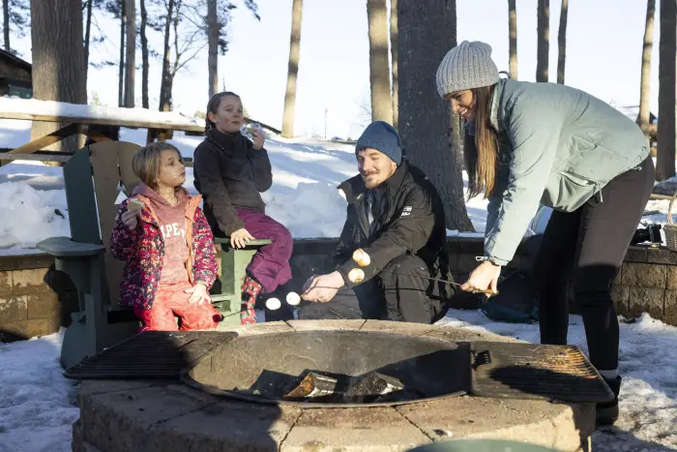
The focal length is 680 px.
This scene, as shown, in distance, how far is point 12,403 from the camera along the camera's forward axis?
3312mm

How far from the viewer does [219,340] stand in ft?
8.46

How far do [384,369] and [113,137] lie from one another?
557 cm

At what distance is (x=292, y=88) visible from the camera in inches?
739

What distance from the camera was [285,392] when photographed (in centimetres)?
271

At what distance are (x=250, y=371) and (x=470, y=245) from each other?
3321 millimetres

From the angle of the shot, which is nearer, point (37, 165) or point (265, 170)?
point (265, 170)

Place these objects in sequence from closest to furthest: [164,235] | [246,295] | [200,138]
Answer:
[164,235], [246,295], [200,138]

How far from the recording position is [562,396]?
77.9 inches

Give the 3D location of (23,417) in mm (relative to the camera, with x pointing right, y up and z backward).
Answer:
(-1445, -879, -3121)

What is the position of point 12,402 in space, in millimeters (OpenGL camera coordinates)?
(-1595, -860, -3324)

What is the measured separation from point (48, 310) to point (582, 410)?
3756 millimetres

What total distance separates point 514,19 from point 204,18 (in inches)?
411

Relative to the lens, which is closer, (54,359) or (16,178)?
(54,359)

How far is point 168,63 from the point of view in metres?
24.5

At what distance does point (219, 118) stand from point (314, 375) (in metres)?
2.28

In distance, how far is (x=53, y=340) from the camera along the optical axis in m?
4.49

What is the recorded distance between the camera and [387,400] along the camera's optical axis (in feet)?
8.38

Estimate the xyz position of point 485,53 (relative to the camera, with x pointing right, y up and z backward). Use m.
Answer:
(0.59, 0.69, -2.71)

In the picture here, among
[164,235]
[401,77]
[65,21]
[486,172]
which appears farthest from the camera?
[65,21]

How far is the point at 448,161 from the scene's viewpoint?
6.79 m

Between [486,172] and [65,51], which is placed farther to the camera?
[65,51]

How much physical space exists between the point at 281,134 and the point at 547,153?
57.6 ft
